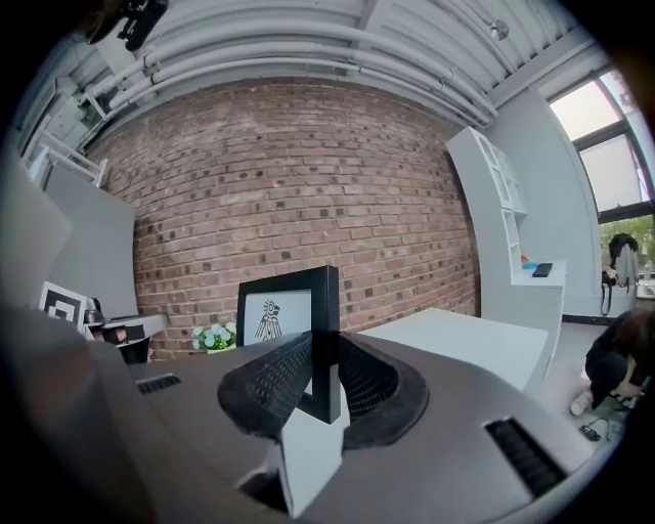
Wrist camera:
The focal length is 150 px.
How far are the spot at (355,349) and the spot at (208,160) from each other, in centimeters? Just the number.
98.6
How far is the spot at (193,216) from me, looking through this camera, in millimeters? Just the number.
570
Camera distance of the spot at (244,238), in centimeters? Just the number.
62.0
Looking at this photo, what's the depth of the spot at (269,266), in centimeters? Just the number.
63.8
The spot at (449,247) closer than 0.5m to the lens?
no
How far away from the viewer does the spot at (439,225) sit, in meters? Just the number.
0.865
